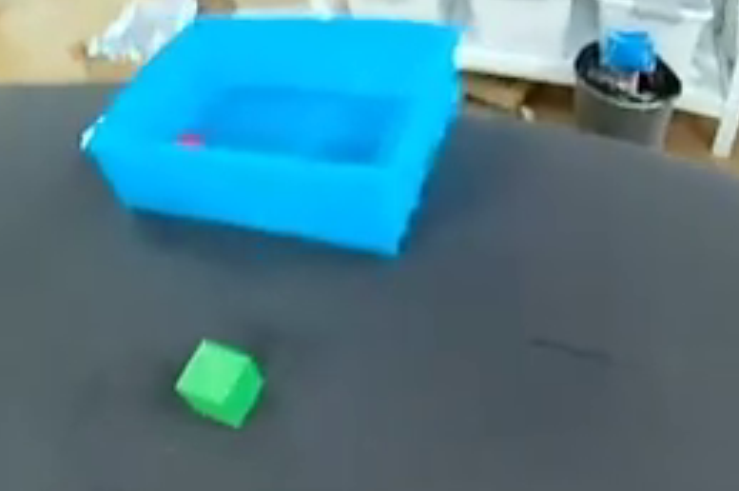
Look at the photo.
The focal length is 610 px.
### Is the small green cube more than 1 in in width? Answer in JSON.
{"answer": true}

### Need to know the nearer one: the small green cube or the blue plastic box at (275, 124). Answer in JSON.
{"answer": "small green cube"}

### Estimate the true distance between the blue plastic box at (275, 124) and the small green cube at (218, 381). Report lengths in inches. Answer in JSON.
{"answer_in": 9.5}

